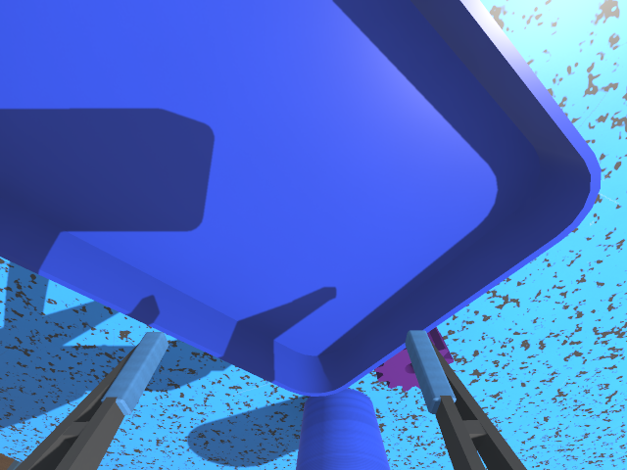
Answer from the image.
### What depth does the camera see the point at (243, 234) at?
118 mm

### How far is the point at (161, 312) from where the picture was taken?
120 mm

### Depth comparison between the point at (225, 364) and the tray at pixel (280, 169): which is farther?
the point at (225, 364)

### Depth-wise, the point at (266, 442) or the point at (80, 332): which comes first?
the point at (80, 332)

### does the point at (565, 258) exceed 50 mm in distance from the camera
yep

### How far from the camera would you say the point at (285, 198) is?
109 mm

